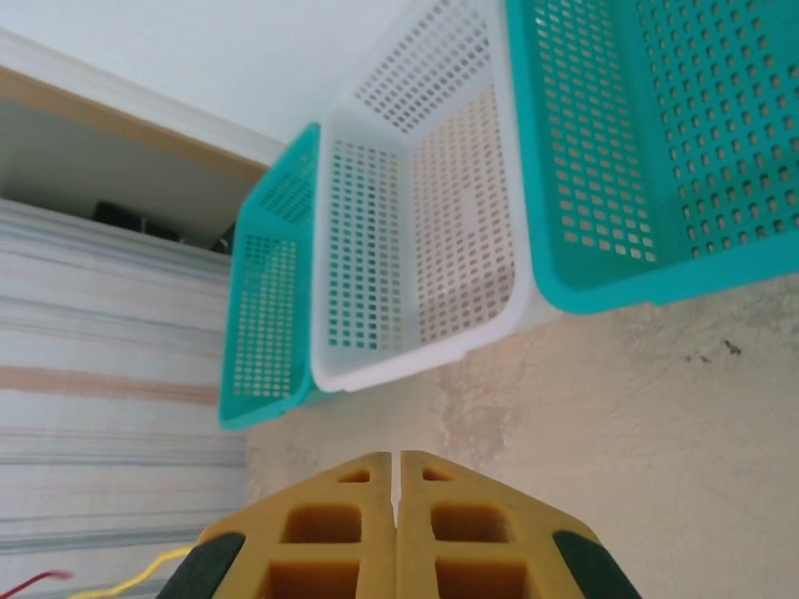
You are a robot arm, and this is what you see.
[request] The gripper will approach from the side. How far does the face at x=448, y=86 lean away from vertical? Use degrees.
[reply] 17
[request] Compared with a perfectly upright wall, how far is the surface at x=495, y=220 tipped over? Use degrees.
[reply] 90
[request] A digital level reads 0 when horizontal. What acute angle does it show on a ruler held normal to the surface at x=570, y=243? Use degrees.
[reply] 12
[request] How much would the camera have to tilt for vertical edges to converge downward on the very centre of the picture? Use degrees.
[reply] 55
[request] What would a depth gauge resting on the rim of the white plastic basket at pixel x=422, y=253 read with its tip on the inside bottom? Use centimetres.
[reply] 10
